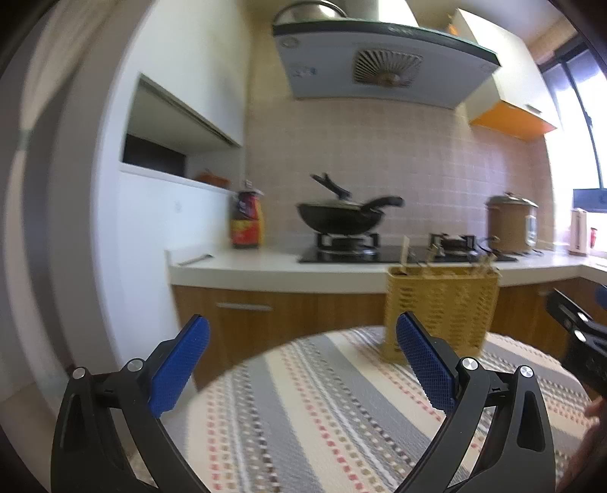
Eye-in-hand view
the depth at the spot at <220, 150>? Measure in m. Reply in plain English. I'd say 1.070 m.
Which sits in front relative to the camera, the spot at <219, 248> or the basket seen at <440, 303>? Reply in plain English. The basket seen at <440, 303> is closer.
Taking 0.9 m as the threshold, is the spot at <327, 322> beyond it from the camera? No.
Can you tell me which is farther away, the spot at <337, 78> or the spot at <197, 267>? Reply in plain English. The spot at <337, 78> is the farther one.
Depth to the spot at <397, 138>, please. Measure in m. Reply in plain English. It's about 0.993 m away.
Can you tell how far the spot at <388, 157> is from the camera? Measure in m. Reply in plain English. Approximately 1.013 m.
